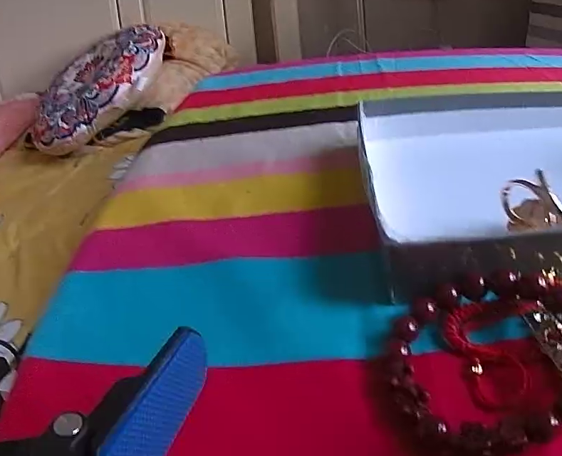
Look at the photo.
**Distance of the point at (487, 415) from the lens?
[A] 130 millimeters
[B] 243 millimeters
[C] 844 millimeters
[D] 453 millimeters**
A

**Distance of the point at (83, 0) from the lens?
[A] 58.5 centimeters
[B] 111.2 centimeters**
B

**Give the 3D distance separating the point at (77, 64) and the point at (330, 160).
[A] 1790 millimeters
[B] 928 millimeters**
B

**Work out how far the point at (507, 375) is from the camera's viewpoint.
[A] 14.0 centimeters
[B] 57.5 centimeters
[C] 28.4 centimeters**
A

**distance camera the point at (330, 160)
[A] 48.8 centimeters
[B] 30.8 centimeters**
B

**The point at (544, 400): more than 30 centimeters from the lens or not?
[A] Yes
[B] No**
B

